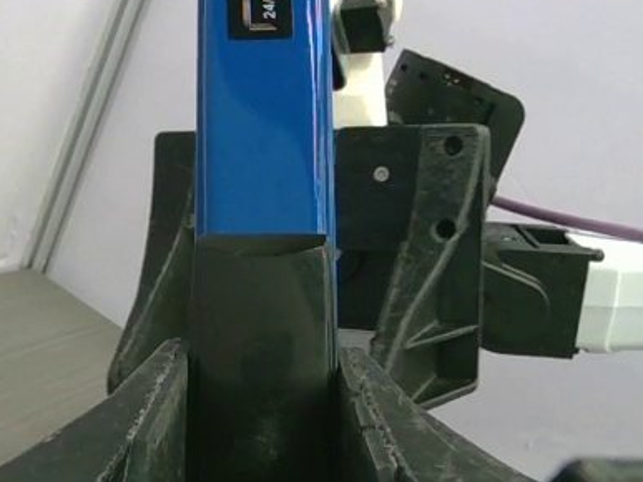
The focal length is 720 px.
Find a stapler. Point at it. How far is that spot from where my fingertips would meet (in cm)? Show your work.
Where the fingertips would meet: at (261, 361), depth ≈ 14.9 cm
Stapler: at (265, 72), depth ≈ 14.0 cm
Ahead = object depth - fingertip depth = 14.0 - 14.9 = -0.9 cm
Right of the fingertips ≈ 0.1 cm
Down from the fingertips ≈ -5.7 cm
Straight-line distance = sqrt(ahead^2 + right^2 + down^2) = sqrt((-0.9)^2 + 0.1^2 + (-5.7)^2) = 5.8 cm
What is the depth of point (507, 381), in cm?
77.5
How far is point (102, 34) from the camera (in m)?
0.890
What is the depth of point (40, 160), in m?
0.913
